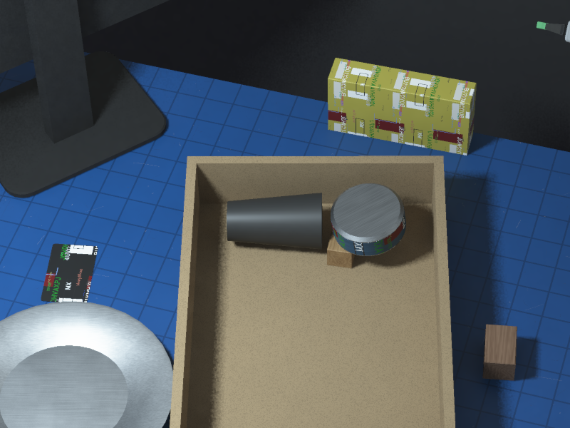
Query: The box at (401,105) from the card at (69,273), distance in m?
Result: Approx. 0.44 m
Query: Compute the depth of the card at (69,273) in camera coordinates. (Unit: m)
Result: Approx. 2.38 m
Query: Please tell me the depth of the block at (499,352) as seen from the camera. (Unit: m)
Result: Approx. 2.26 m
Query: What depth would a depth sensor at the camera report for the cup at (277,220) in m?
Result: Approx. 2.36 m
